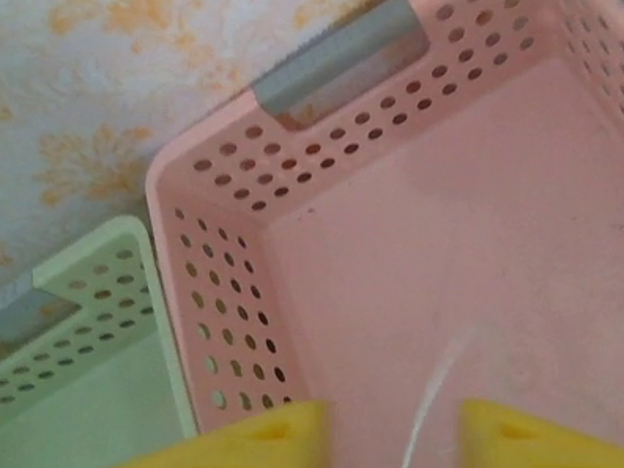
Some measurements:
Between the spot at <494, 21> and the spot at <317, 205>, the more distant from the lens is the spot at <317, 205>.
The camera sees the spot at <82, 30> at a depth of 236 millimetres.
Looking through the camera, the spot at <415, 465> is about 271 millimetres away.
